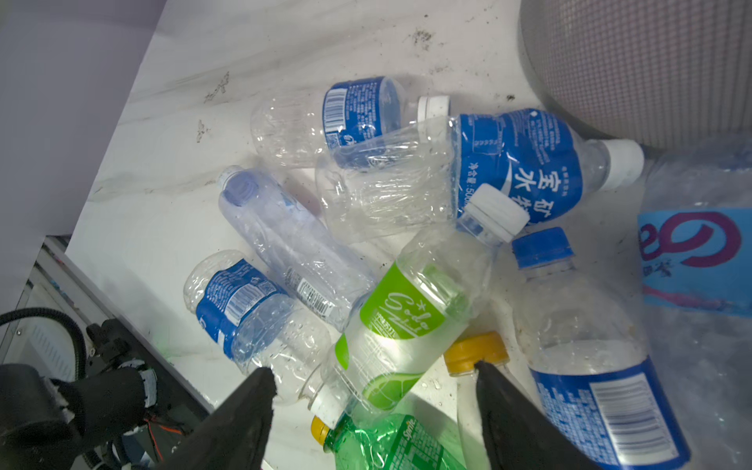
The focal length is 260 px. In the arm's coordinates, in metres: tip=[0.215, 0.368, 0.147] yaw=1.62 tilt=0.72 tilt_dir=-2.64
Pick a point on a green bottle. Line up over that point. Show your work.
Green bottle: pixel (390, 443)
Spot straight below the gripper: (407, 339)
Offset right in the image ≈ -0.023 m
Offset up in the image ≈ -0.073 m
Image right, in the arm's axes = (cos(yaw), sin(yaw)) = (cos(1.62), sin(1.62)) = (-0.049, 0.999)
Image up, in the arm's axes = (-sin(yaw), cos(yaw)) = (-0.999, -0.049)
Move = offset right × image right + offset up × image up = -0.023 × (-0.049, 0.999) + (-0.073) × (-0.999, -0.049) = (0.074, -0.019) m
New position = tip + move = (0.215, 0.368) + (0.074, -0.019) = (0.289, 0.349) m
Length of the move = √(0.074² + (-0.019)²) = 0.076 m
Lined up already (within 0.02 m)? 0.076 ≥ 0.02, so no
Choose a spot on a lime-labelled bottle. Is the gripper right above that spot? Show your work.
Lime-labelled bottle: pixel (402, 309)
Spot straight below the gripper: (407, 339)
Offset right in the image ≈ -0.002 m
Offset up in the image ≈ 0.016 m
Image right, in the arm's axes = (cos(yaw), sin(yaw)) = (cos(1.62), sin(1.62)) = (-0.049, 0.999)
Image up, in the arm's axes = (-sin(yaw), cos(yaw)) = (-0.999, -0.049)
Move = offset right × image right + offset up × image up = -0.002 × (-0.049, 0.999) + 0.016 × (-0.999, -0.049) = (-0.016, -0.003) m
New position = tip + move = (0.215, 0.368) + (-0.016, -0.003) = (0.199, 0.365) m
Length of the move = √((-0.016)² + (-0.003)²) = 0.016 m
Lined up (within 0.02 m)? 0.016 < 0.02, so yes
